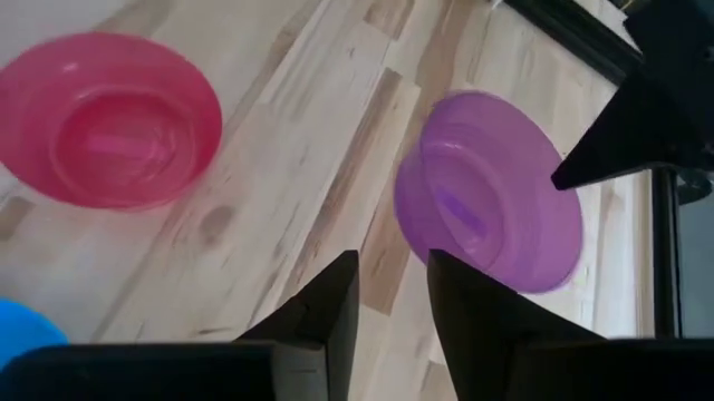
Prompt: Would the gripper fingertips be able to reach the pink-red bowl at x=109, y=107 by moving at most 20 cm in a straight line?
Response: Nope.

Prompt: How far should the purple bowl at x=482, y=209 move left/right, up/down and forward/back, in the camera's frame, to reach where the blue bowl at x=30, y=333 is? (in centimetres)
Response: 24 cm to the left, then 6 cm down, then 6 cm back.

